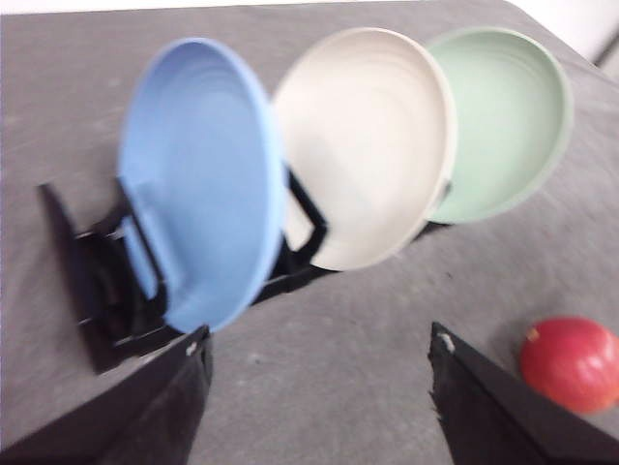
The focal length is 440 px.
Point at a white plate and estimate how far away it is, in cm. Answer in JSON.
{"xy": [366, 113], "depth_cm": 39.5}
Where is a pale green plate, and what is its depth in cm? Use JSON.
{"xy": [510, 87], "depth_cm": 46.0}
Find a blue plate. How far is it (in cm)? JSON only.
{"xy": [200, 169], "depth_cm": 34.2}
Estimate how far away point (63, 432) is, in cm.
7.5
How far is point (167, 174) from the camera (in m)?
0.375
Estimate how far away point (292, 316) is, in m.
0.393
